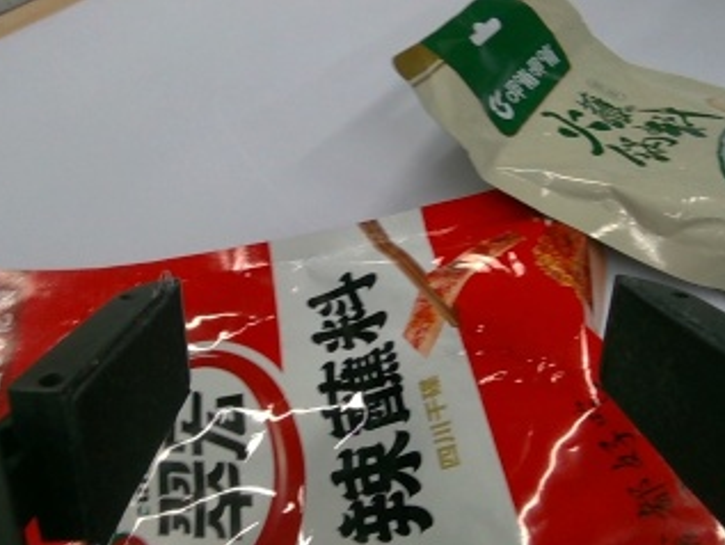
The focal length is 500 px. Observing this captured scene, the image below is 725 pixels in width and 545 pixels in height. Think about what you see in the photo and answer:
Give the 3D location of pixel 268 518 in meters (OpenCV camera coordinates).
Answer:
(-0.027, 0.070, 0.139)

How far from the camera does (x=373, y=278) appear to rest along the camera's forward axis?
173 mm

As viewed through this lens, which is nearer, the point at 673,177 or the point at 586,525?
the point at 586,525

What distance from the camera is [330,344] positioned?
0.540 feet

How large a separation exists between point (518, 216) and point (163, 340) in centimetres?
12.7

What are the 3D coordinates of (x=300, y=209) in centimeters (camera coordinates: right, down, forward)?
(-2.6, -2.6, 20.7)

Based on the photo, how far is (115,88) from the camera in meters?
0.270

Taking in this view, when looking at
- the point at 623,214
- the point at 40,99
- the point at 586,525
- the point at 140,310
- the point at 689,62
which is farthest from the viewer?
the point at 40,99

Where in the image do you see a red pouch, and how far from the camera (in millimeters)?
(394, 399), 150 millimeters

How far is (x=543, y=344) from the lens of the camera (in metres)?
0.142

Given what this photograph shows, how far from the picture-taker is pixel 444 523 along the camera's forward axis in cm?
12.9

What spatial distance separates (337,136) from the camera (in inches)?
9.08

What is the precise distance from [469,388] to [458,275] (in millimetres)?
37

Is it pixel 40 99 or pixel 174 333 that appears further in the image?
pixel 40 99

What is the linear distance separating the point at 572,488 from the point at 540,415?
0.062 ft

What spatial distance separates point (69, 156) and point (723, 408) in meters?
0.271

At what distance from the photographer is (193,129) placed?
24.3 centimetres

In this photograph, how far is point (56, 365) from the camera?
0.065 m
